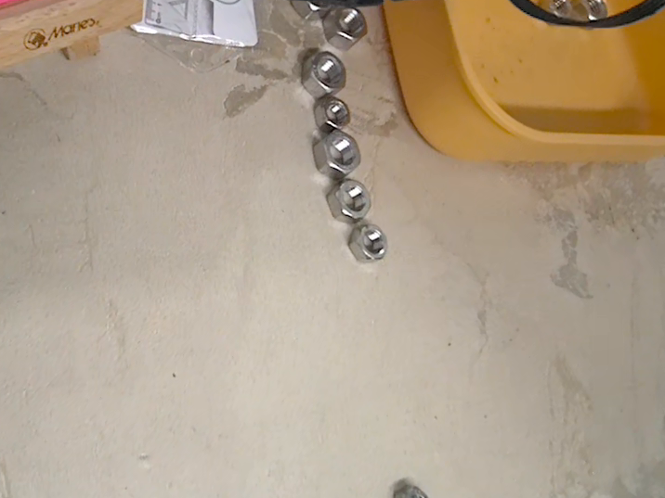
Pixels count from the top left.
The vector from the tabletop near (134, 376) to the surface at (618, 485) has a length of 29.7 cm.
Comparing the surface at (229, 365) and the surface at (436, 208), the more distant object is the surface at (436, 208).
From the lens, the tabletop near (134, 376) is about 28.4 cm away.
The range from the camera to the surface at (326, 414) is 33.4 cm.
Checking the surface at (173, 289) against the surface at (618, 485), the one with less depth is the surface at (173, 289).
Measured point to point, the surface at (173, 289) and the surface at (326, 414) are 9.9 cm apart.
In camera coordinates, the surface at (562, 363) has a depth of 42.7 cm.
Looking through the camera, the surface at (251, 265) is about 32.9 cm away.
